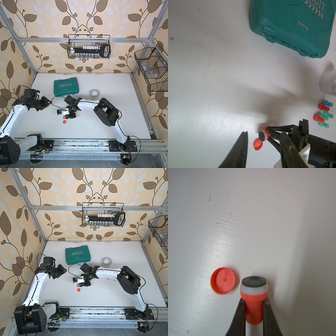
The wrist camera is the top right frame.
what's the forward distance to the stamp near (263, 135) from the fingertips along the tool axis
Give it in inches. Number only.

4.1

